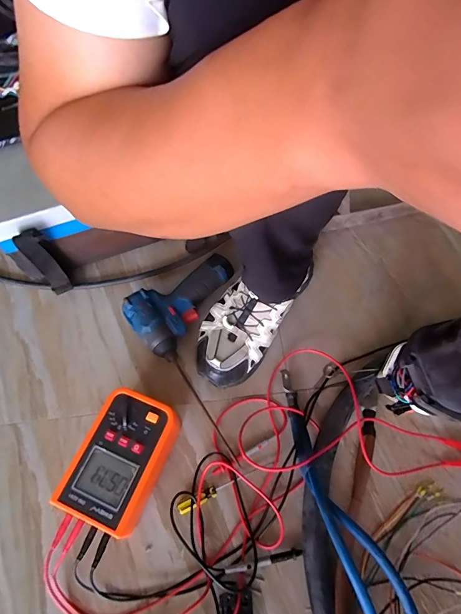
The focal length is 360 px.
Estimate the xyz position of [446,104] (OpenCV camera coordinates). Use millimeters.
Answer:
(38, -35, 63)

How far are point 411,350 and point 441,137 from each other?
9.02 inches

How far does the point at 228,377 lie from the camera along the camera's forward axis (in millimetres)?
523

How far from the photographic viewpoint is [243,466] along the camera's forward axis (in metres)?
0.497

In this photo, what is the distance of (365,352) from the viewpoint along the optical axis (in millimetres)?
577

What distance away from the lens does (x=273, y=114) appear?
0.376ft

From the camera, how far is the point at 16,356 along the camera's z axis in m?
0.598

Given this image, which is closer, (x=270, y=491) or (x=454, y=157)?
(x=454, y=157)

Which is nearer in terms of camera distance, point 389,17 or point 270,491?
point 389,17

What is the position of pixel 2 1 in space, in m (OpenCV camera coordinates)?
(-0.601, -0.804, 0.950)

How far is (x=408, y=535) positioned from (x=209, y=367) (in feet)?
1.087

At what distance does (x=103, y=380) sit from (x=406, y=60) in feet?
1.912

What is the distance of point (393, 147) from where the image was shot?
8.2cm

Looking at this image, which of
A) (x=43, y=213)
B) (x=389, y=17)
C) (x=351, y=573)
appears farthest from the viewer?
(x=43, y=213)

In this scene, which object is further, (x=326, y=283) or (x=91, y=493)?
(x=326, y=283)

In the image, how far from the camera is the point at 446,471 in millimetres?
507

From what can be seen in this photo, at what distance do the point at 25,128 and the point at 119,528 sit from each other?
1.379ft

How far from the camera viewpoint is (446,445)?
0.512 m

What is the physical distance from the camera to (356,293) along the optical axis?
25.05 inches

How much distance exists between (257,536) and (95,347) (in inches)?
14.65

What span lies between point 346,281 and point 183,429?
37.7 cm

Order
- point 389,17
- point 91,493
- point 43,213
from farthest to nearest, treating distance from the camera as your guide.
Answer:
1. point 43,213
2. point 91,493
3. point 389,17

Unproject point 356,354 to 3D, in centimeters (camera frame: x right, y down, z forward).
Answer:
(20.1, 7.5, 57.8)
